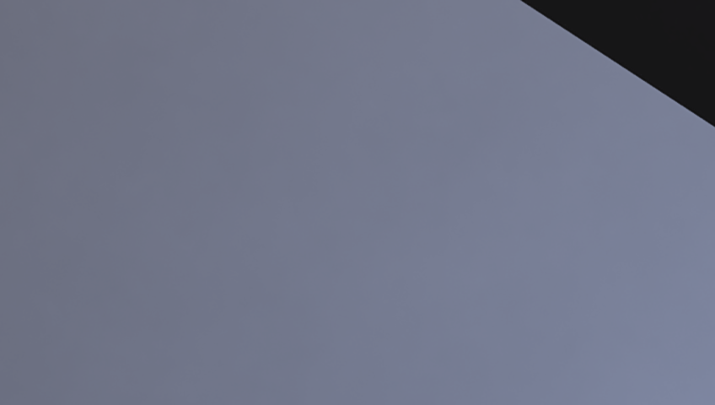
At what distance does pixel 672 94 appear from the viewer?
1.159 ft

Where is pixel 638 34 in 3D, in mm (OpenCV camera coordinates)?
(39, -24, 344)

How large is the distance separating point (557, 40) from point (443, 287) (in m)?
0.11

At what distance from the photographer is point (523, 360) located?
97.4cm

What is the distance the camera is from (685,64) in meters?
0.34

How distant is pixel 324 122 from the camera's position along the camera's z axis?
1.00m

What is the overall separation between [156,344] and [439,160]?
13.6 cm

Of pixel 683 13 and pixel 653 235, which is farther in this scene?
pixel 653 235

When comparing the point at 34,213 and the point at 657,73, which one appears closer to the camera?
the point at 657,73

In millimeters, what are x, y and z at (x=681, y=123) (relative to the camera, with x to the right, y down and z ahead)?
(131, -32, 996)

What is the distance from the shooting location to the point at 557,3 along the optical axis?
35.3 centimetres

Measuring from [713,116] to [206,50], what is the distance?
66.9 centimetres

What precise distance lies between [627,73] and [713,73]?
667mm

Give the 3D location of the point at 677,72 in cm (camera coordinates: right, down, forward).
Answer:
(4.5, -1.8, 34.5)

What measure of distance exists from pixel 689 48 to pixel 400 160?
656 millimetres

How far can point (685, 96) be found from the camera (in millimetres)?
348

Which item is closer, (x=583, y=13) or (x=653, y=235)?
(x=583, y=13)

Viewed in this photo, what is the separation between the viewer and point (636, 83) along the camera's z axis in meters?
1.00

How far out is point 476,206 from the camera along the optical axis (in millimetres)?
989

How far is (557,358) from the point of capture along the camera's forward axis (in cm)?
97.4
